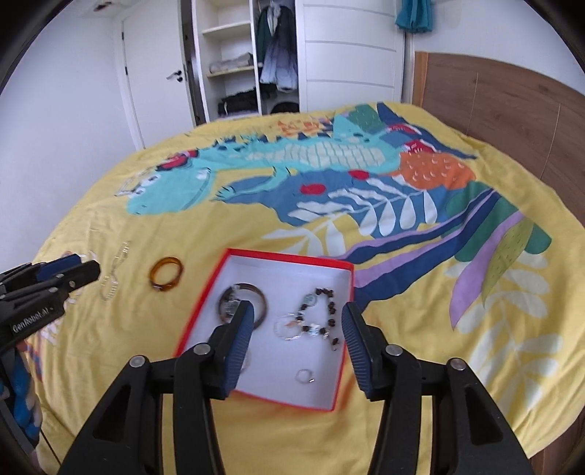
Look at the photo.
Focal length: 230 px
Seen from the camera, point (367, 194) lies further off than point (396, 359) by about 43.4 cm.
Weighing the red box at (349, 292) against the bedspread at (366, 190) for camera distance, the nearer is the red box.
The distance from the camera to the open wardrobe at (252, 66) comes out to 116.5 cm.
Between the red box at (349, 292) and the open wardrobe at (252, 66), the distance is 163.6 cm.
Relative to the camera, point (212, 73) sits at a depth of 117.3 cm.
